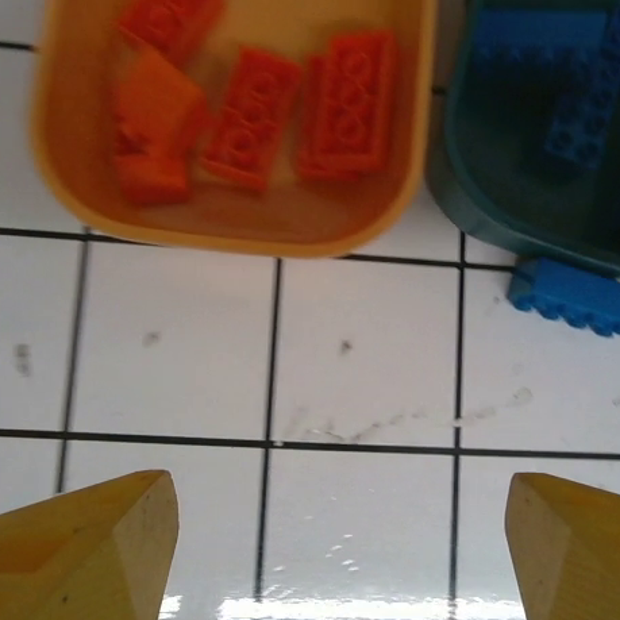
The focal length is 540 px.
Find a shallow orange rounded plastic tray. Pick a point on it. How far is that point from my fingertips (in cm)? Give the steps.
Where the fingertips would meet: at (341, 497), depth ≈ 9.4 cm
Shallow orange rounded plastic tray: at (73, 178), depth ≈ 22.5 cm
Forward = object depth − fingertip depth = 22.5 − 9.4 = 13.1 cm
Right of the fingertips ≈ -11.2 cm
Down from the fingertips ≈ -8.7 cm
Total distance = √(forward² + right² + down²) = √(13.1² + (-11.2)² + (-8.7)²) = 19.3 cm
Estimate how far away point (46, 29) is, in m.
0.216
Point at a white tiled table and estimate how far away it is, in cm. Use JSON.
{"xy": [174, 341], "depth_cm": 27.3}
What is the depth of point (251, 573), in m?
0.265
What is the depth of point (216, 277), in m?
0.279
